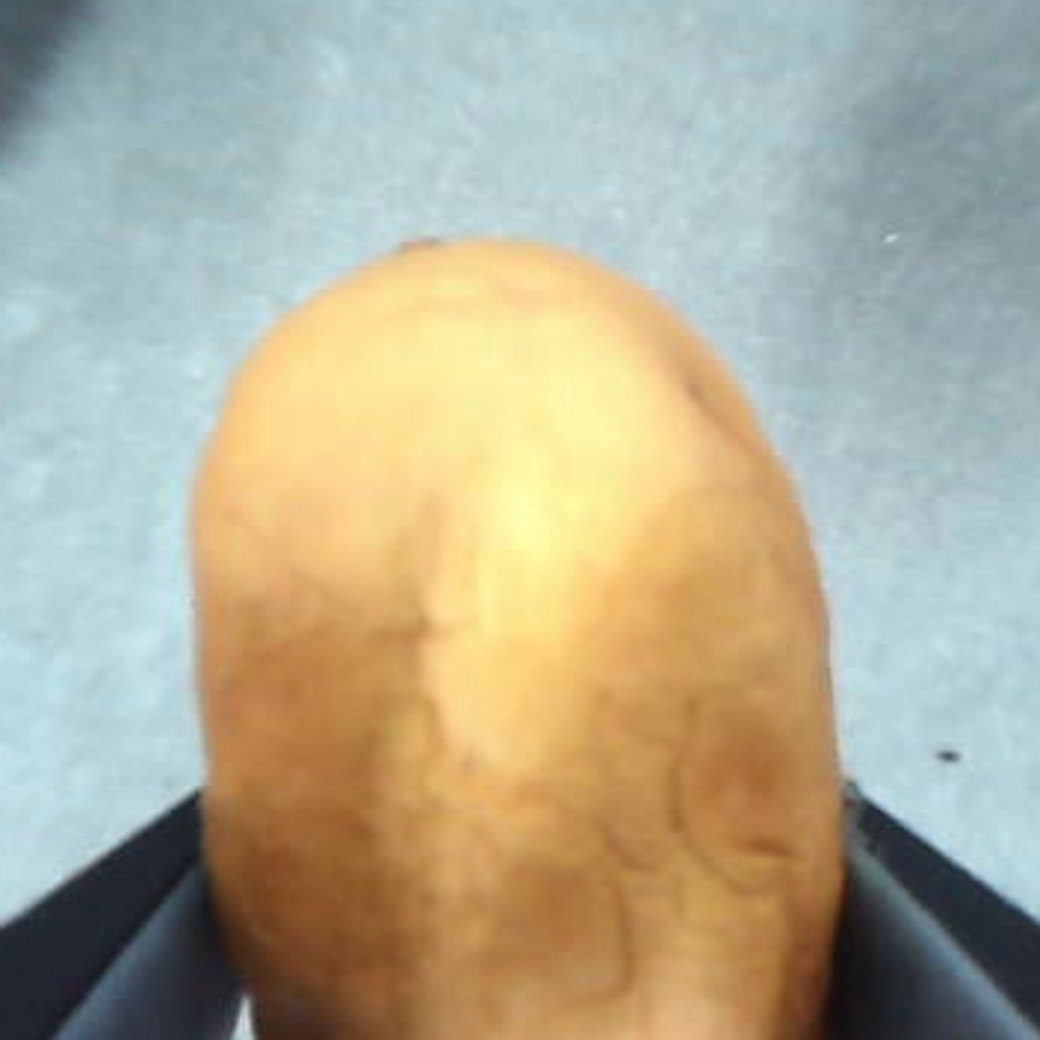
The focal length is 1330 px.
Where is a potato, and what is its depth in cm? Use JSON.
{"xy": [521, 793], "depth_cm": 8.8}
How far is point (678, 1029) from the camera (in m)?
0.093
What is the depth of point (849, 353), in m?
0.304
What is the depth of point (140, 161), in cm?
30.2
